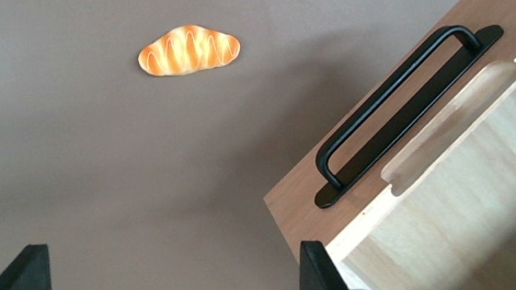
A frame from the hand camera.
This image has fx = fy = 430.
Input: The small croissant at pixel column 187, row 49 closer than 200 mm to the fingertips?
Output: no
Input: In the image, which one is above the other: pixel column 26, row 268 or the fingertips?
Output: the fingertips
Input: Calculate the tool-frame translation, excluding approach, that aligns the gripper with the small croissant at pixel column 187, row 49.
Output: 7 mm left and 42 mm up
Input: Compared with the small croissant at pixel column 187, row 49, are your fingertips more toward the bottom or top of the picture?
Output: bottom
